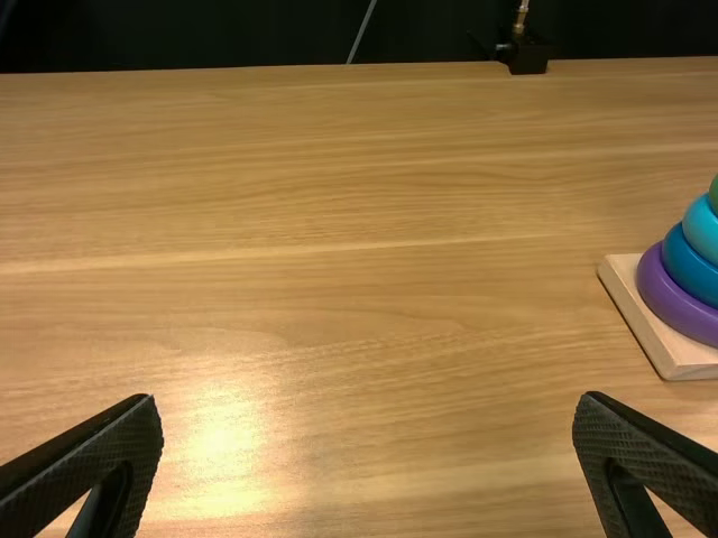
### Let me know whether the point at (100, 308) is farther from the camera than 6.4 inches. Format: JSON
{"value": true}

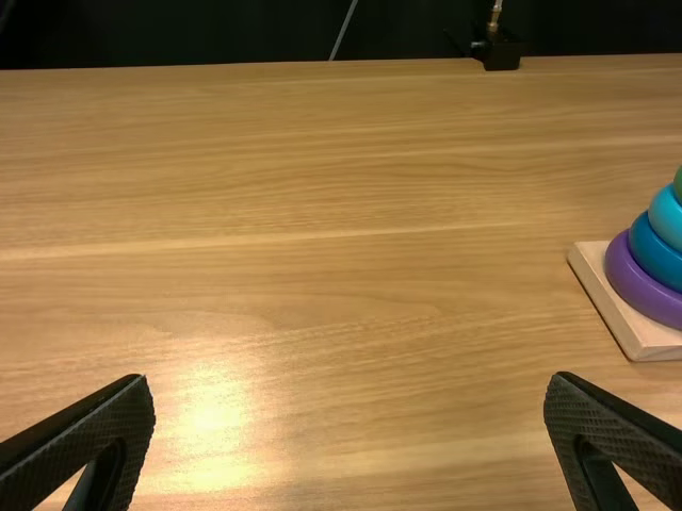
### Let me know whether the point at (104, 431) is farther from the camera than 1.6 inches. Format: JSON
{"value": true}

